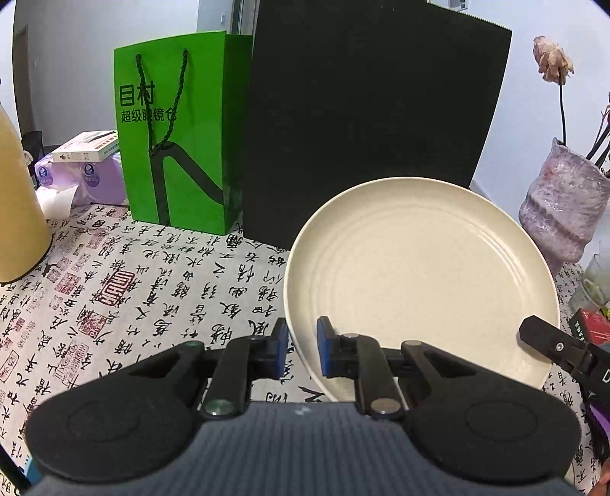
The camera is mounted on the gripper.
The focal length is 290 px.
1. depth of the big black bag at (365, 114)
About 26.0 centimetres
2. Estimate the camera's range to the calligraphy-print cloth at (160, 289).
About 31.8 centimetres
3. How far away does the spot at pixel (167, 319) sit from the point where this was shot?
About 28.7 centimetres
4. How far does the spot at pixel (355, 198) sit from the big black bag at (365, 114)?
About 11.2 centimetres
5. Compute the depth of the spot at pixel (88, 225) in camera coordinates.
About 39.2 centimetres
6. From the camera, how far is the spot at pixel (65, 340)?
About 23.4 centimetres
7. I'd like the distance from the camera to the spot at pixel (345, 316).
About 17.9 centimetres
